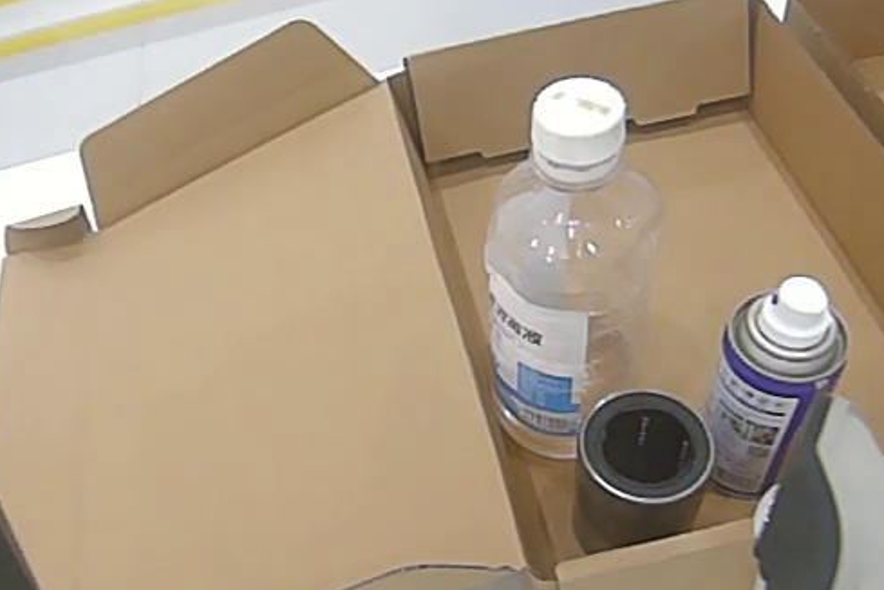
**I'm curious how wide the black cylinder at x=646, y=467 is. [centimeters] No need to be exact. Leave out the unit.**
5

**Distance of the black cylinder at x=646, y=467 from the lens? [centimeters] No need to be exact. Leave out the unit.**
34

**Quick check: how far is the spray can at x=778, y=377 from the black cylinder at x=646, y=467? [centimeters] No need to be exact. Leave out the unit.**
6

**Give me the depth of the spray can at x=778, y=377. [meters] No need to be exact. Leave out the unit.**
0.31

